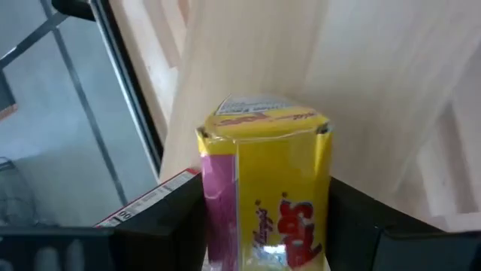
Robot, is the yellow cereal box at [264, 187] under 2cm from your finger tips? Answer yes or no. no
